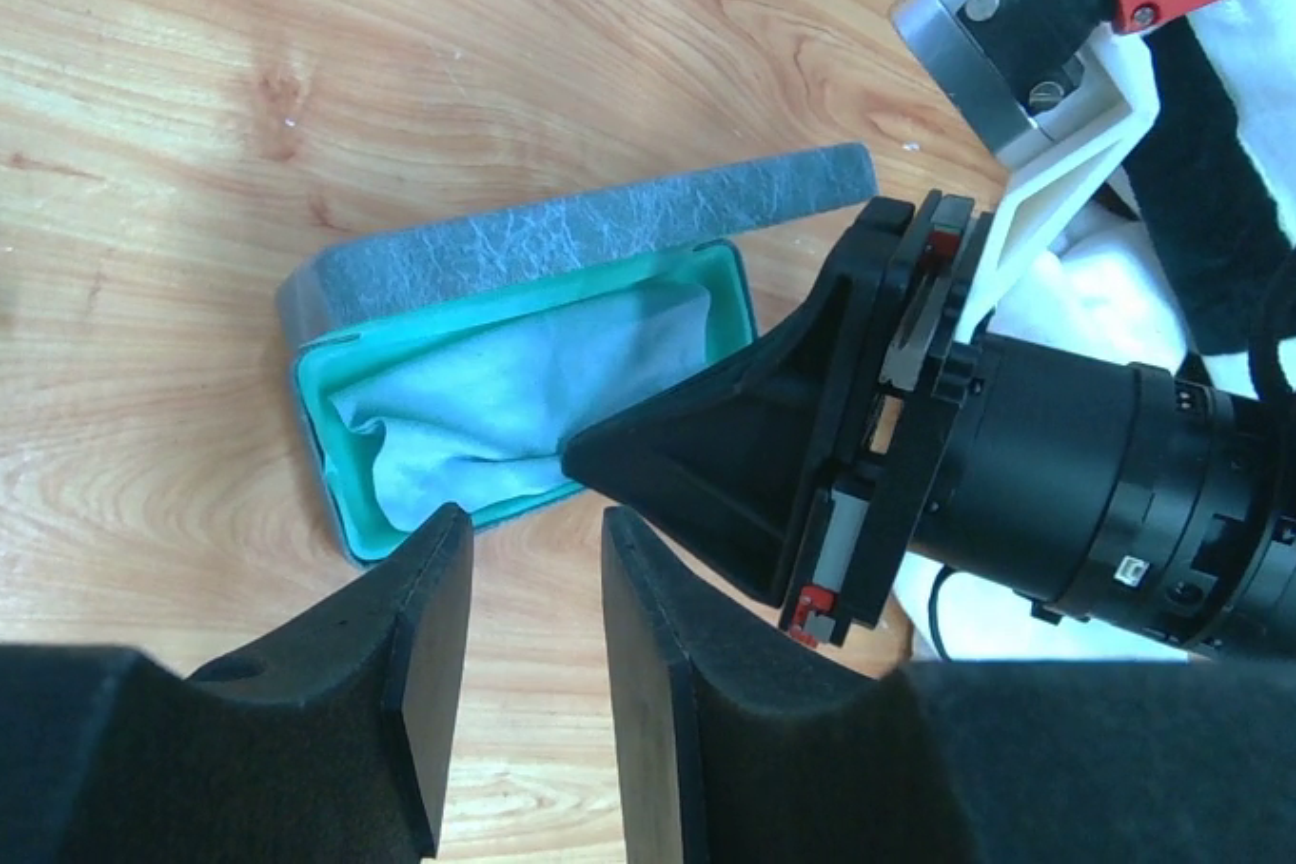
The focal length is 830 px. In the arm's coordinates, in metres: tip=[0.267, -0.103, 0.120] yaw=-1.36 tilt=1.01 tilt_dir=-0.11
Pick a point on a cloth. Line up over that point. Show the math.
Cloth: at (476, 408)
Spot straight below the gripper: (384, 493)
Gap right in the image ≈ 0.028 m
Gap up in the image ≈ 0.026 m
Image right, in the arm's axes = (cos(yaw), sin(yaw)) = (cos(-1.36), sin(-1.36)) = (0.209, -0.978)
Image up, in the arm's axes = (-sin(yaw), cos(yaw)) = (0.978, 0.209)
Move = gap right × image right + gap up × image up = 0.028 × (0.209, -0.978) + 0.026 × (0.978, 0.209) = (0.031, -0.022) m
New position = tip + move = (0.267, -0.103) + (0.031, -0.022) = (0.298, -0.125) m
Distance to move = √(0.031² + (-0.022)²) = 0.038 m
Lined up already (within 0.02 m)? 0.038 ≥ 0.02, so no
